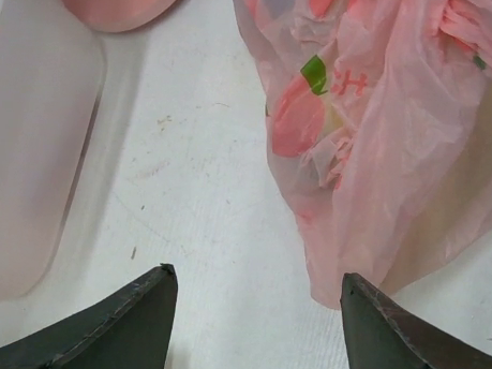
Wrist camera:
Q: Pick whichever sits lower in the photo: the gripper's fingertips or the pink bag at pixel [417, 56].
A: the gripper's fingertips
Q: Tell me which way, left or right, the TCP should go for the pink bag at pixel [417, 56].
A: right
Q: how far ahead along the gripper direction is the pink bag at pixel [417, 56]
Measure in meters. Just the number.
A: 0.115
